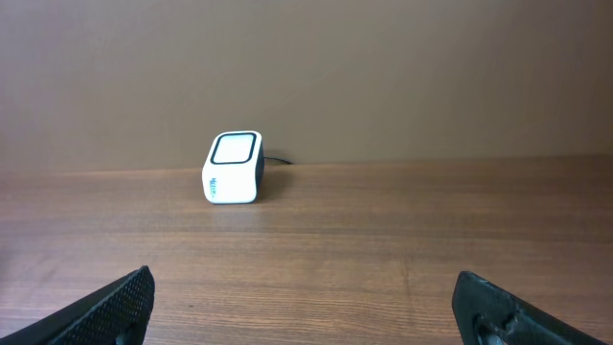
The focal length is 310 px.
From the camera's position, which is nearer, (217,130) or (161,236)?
(161,236)

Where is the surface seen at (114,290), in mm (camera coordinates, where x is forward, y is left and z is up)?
(77, 47, -30)

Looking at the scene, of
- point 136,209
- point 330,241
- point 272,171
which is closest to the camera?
point 330,241

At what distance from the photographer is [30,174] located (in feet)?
2.34

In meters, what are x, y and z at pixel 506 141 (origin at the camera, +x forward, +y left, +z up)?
(0.576, -0.378, 0.056)

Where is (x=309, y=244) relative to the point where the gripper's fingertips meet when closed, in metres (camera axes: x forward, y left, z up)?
(0.311, -0.008, -0.061)

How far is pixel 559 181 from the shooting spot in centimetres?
49.3

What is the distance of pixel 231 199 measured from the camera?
1.668ft

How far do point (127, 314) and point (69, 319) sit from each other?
0.02m

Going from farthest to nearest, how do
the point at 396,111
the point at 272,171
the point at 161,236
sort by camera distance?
the point at 272,171 > the point at 396,111 > the point at 161,236

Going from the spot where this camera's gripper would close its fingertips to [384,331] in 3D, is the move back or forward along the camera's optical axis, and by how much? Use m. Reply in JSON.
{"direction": "forward", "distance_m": 0.189}

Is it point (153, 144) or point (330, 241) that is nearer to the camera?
point (330, 241)

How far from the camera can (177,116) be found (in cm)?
62.5

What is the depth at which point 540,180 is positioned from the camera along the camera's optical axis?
50.1 centimetres

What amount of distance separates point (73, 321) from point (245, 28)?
554mm

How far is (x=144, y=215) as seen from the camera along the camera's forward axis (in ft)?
1.66

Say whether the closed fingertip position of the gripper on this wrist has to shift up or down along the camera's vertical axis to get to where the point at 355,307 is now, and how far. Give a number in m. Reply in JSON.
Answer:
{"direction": "down", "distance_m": 0.101}

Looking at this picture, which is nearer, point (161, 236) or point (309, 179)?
point (161, 236)

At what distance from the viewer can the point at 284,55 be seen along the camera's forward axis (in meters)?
0.55

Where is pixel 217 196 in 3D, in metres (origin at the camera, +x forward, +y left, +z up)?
(0.508, 0.140, -0.042)

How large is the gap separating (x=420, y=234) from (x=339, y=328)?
17.8cm

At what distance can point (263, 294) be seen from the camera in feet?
1.09

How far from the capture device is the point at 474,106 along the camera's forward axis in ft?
1.82

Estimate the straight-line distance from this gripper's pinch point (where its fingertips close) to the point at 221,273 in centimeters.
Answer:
30.2

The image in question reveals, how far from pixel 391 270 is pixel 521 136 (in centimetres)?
41.3

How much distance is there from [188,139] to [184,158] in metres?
0.05

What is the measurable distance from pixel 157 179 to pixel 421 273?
0.52 meters
